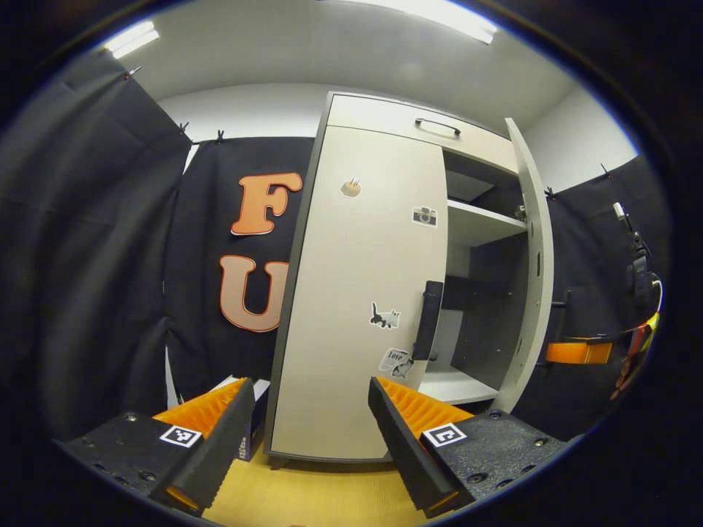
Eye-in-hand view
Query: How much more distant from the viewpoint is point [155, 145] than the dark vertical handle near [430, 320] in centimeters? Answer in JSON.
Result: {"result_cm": 21.1}
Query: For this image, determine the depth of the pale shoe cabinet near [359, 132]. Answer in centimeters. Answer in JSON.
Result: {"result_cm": 42.5}
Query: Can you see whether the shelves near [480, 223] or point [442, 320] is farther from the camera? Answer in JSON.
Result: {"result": "point [442, 320]"}
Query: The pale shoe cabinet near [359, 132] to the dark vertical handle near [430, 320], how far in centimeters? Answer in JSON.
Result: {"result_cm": 43.2}
